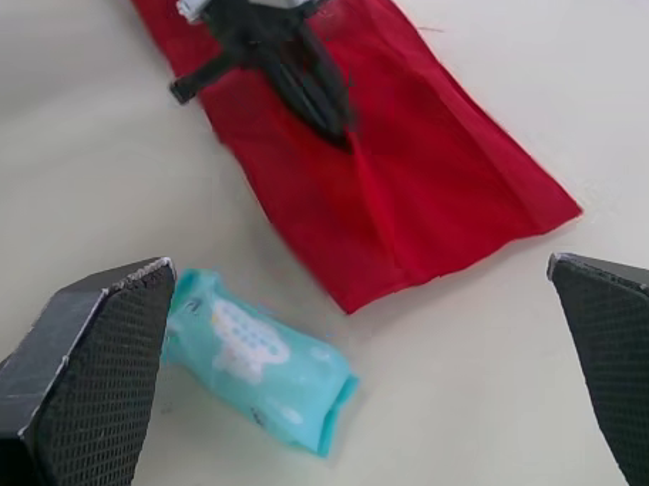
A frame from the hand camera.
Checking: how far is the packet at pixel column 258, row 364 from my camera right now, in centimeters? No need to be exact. 24 centimeters
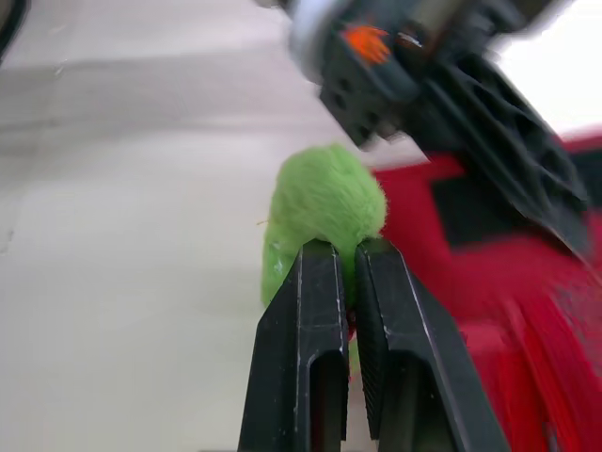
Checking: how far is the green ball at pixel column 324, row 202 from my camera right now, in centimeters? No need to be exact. 9 centimeters
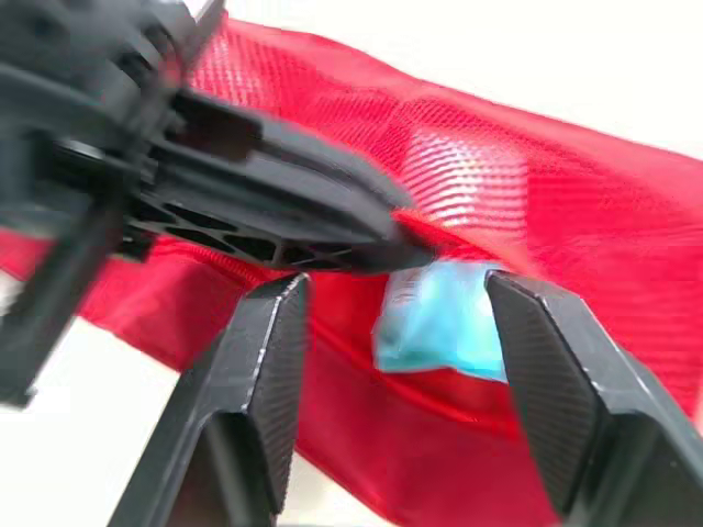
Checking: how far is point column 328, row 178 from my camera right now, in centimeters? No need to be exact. 10 centimeters
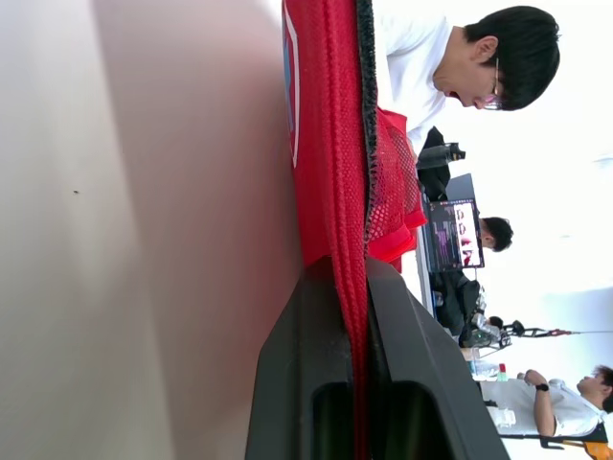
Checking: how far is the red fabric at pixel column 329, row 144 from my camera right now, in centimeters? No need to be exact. 6 centimeters
